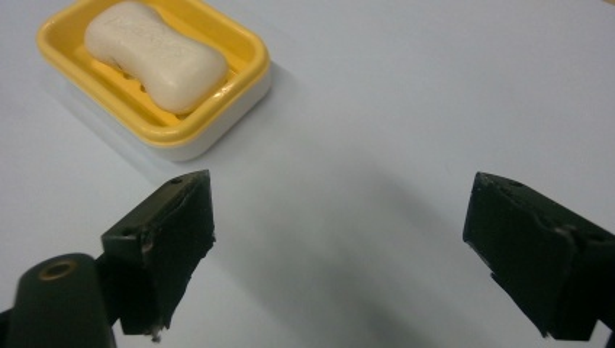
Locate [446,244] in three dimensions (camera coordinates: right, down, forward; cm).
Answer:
(8.1, 4.1, 18.3)

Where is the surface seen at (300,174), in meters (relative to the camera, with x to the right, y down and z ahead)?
(-0.004, 0.001, 0.198)

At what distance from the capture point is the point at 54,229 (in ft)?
0.584

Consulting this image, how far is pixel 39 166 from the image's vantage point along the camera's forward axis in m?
0.193

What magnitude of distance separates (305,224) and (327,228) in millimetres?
13

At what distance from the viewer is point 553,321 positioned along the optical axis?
0.213 ft

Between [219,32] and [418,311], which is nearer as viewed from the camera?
[418,311]

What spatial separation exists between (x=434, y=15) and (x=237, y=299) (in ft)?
0.869

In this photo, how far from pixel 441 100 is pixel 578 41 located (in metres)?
0.141

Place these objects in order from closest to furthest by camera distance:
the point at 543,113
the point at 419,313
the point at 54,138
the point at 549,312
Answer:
the point at 549,312 → the point at 419,313 → the point at 54,138 → the point at 543,113

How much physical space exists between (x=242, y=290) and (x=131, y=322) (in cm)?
10.7

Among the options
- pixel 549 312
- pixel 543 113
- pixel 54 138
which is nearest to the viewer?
pixel 549 312

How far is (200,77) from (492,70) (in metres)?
0.214

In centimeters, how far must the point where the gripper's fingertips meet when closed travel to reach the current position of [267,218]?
8.2

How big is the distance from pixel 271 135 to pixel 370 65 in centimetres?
9.5

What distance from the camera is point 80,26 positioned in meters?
0.206

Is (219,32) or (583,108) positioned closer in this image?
(219,32)

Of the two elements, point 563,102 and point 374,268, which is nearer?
point 374,268

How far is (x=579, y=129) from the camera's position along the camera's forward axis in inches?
8.71

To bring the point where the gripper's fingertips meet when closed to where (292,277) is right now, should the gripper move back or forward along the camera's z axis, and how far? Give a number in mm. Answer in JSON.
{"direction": "forward", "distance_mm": 60}

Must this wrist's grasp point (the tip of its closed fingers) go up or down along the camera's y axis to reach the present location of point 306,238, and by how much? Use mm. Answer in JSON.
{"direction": "down", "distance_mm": 31}

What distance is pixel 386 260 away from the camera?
0.585 feet

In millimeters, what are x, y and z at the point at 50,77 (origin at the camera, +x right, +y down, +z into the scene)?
(-182, -68, 221)

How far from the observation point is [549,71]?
0.243 meters

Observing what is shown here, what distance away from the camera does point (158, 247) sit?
0.066 meters

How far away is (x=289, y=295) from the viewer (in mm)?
169

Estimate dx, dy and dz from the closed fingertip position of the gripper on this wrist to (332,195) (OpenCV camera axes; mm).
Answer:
(7, 7, 81)
